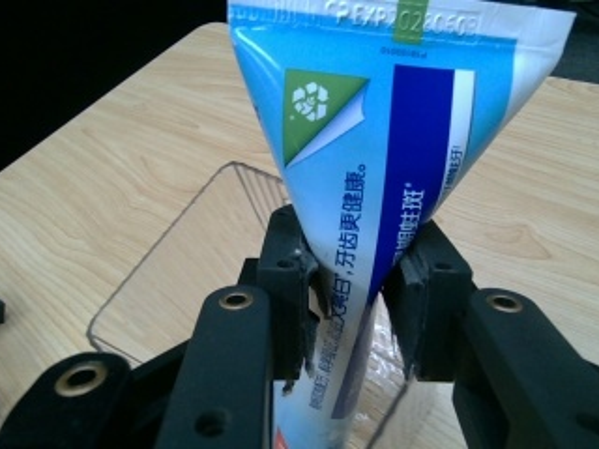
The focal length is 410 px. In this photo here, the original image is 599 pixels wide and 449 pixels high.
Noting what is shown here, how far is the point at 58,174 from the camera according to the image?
41.8 cm

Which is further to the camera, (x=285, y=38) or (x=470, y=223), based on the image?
(x=470, y=223)

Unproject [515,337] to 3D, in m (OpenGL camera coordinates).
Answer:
(0.034, -0.018, -0.062)

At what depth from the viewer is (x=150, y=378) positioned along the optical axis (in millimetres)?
64

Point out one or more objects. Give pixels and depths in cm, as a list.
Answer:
- tube (386,141): 7.1 cm

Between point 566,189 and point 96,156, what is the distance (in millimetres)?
420

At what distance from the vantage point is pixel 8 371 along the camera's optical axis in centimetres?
28.3

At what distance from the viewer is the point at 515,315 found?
0.067m

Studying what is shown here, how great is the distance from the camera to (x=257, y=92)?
0.237 ft

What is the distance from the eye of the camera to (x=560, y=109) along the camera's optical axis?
306mm

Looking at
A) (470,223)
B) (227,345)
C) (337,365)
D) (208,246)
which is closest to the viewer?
(227,345)

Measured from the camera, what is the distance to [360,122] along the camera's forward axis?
0.231 ft

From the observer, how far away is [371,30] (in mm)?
66

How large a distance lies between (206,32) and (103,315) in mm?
490

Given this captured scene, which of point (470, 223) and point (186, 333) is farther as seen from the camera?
point (470, 223)

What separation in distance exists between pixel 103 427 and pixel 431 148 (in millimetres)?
64

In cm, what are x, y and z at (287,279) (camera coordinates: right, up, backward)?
(-0.2, -1.0, -7.6)

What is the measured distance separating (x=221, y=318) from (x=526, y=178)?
0.271 meters
